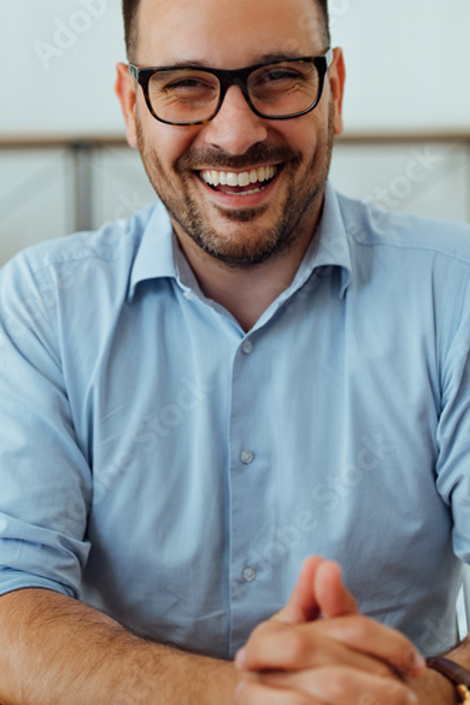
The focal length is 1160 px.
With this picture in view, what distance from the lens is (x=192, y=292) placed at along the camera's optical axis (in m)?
1.39

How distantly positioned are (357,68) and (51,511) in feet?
7.49

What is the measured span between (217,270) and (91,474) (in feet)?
0.99

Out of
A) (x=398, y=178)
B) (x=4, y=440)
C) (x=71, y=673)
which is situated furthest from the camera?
(x=398, y=178)

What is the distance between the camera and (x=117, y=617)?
136 centimetres

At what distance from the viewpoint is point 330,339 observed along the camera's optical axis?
4.59ft

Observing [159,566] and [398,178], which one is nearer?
[159,566]

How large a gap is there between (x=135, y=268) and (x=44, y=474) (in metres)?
0.28

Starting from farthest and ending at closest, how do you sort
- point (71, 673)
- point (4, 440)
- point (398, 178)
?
point (398, 178)
point (4, 440)
point (71, 673)

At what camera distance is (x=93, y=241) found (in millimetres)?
1475

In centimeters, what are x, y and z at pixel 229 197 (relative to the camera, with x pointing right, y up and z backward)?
(-1, 19, -139)

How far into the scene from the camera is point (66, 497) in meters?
1.29

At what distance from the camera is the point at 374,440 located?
1352 mm

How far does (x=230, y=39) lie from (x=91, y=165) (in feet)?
6.34

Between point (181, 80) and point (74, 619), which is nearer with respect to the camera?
point (74, 619)

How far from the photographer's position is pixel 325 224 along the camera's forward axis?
4.71 ft

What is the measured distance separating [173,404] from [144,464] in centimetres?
8

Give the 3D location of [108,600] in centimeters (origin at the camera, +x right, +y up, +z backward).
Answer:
(-15, -29, -136)

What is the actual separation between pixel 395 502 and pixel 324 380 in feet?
0.53

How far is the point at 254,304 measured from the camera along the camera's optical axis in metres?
1.45

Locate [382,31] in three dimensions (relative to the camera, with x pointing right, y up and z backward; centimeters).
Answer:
(42, 91, -324)

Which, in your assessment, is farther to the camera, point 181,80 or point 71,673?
point 181,80

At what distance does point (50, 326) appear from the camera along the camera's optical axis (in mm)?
1381
